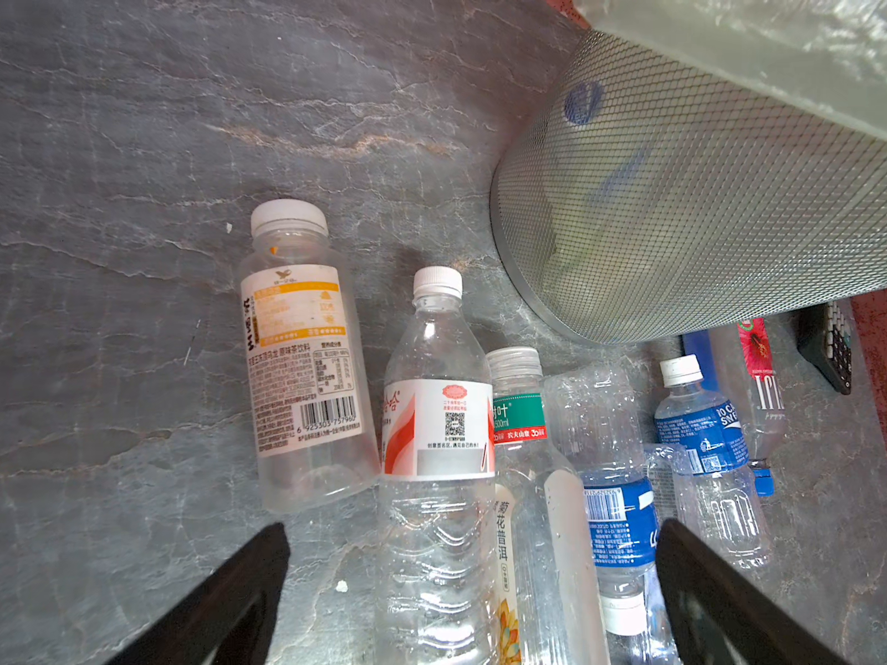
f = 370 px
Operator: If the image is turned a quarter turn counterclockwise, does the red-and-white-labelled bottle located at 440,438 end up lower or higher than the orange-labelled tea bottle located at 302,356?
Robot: higher
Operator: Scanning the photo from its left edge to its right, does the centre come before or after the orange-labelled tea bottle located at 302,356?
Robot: after
